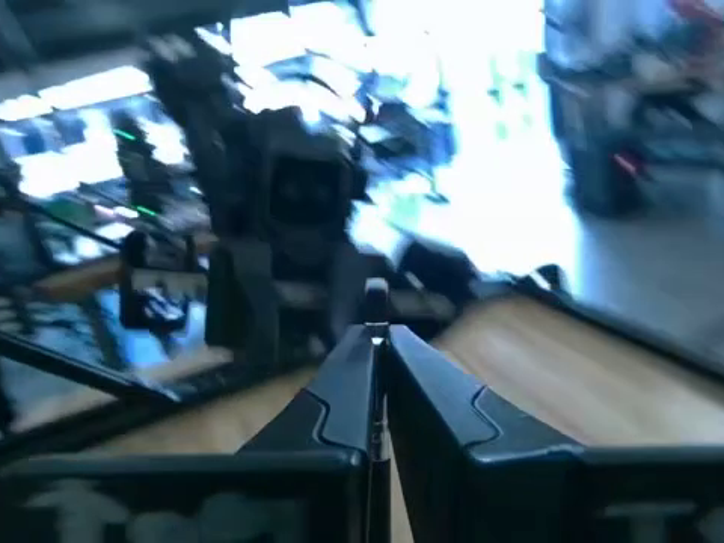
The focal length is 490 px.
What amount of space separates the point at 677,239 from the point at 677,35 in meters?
1.269

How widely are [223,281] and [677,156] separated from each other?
3678 millimetres

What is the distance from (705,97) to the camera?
9.849ft

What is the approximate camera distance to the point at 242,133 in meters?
0.298

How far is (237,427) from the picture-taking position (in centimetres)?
55.3

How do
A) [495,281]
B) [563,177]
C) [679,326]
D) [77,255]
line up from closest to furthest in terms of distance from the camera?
1. [495,281]
2. [77,255]
3. [679,326]
4. [563,177]

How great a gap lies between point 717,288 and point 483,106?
2.736m

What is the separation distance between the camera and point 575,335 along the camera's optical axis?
1.939 feet

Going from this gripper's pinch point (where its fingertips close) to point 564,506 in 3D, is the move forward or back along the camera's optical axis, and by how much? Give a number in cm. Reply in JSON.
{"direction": "back", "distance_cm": 6.9}

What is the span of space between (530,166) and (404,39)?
63.99 inches

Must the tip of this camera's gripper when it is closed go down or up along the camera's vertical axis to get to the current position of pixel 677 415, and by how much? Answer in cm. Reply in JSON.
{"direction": "down", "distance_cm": 10.8}

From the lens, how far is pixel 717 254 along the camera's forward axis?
8.422 feet

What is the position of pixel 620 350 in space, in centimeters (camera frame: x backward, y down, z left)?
(-54.3, 8.6, -28.0)

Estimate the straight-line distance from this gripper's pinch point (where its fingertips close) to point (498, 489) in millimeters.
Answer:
58

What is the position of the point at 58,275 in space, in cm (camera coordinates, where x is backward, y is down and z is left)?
(-151.2, 1.2, 96.9)

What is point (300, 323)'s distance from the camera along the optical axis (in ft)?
0.850

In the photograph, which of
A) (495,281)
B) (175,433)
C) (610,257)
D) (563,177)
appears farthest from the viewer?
(563,177)

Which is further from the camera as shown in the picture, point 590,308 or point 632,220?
point 632,220

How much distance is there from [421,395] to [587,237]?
3391 millimetres

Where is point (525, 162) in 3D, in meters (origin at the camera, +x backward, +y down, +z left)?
(-4.464, -0.985, -1.465)

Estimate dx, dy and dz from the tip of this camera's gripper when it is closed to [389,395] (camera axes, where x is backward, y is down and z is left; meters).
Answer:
(0.012, 0.007, 0.000)

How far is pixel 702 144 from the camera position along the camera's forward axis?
9.953ft

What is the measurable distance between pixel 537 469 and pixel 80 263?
5.884ft

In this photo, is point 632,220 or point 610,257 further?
point 632,220

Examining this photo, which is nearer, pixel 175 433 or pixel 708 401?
pixel 708 401

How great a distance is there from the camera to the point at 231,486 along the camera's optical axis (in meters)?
0.034

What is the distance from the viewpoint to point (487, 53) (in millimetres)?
4277
